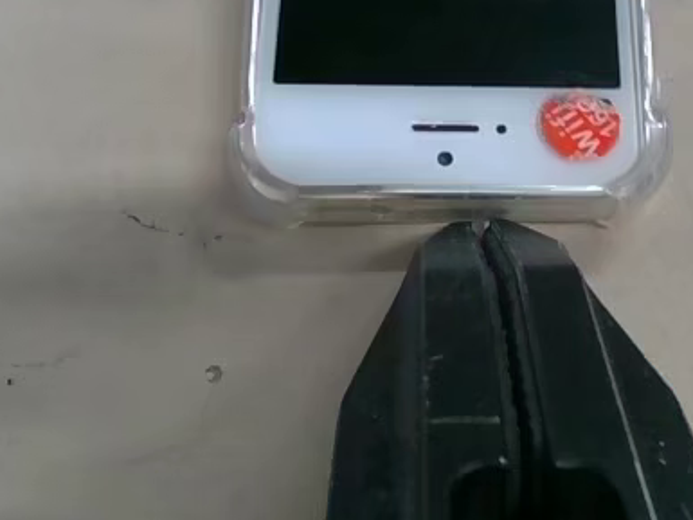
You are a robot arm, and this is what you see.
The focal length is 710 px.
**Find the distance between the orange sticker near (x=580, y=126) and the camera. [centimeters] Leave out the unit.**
9.7

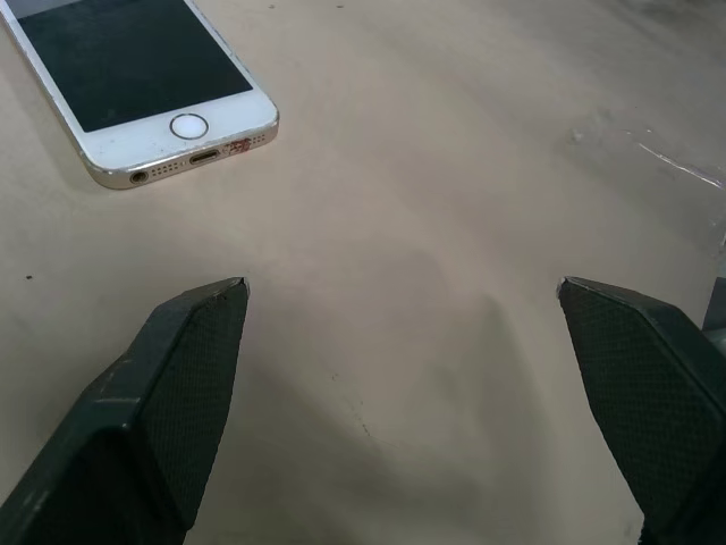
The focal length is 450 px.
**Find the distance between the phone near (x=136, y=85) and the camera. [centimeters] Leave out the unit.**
12.6

